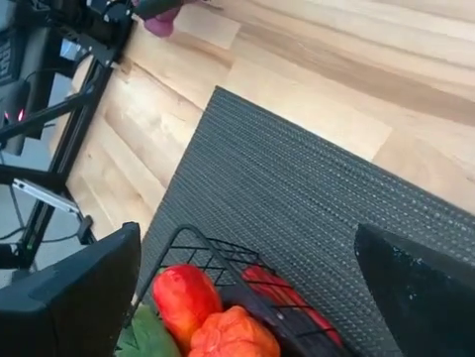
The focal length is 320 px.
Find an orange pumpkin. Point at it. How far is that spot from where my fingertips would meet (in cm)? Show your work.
Where the fingertips would meet: at (253, 235), depth ~ 10.9 cm
Orange pumpkin: at (231, 335), depth ~ 26.2 cm
Forward = object depth - fingertip depth = 26.2 - 10.9 = 15.3 cm
Right of the fingertips ~ -0.4 cm
Down from the fingertips ~ 10.9 cm
Total distance = sqrt(forward**2 + right**2 + down**2) = sqrt(15.3**2 + (-0.4)**2 + 10.9**2) = 18.8 cm
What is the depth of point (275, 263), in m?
0.373
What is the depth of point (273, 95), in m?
0.412
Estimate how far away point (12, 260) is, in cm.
81.3
